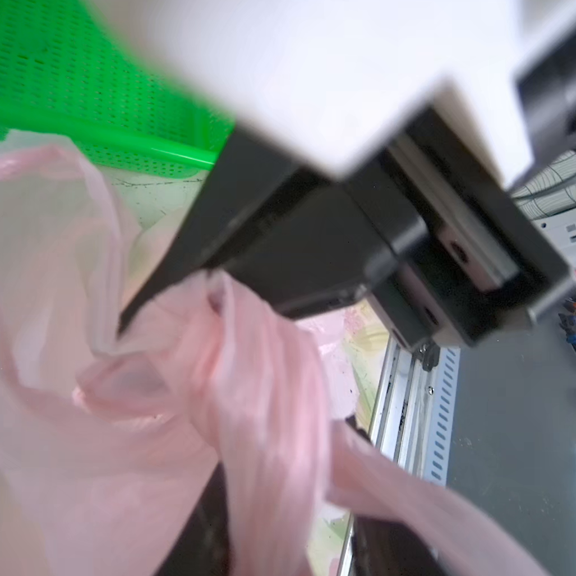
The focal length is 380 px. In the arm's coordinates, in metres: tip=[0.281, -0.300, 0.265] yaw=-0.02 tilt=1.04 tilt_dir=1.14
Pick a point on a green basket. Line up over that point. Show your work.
Green basket: pixel (33, 72)
Where the gripper would land: (300, 453)
Error right in the picture ≈ -0.117 m
Error up in the picture ≈ 0.270 m
Picture right, in the arm's axes = (cos(yaw), sin(yaw)) = (cos(-0.02), sin(-0.02)) = (1.000, -0.020)
Picture up, in the arm's axes = (-sin(yaw), cos(yaw)) = (0.020, 1.000)
Move = error right × picture right + error up × picture up = -0.117 × (1.000, -0.020) + 0.270 × (0.020, 1.000) = (-0.112, 0.272) m
Target = tip + move = (0.281, -0.300) + (-0.112, 0.272) = (0.169, -0.028) m
Length of the move = √((-0.112)² + 0.272²) = 0.294 m
Already lined up (within 0.02 m)? 0.294 ≥ 0.02, so no
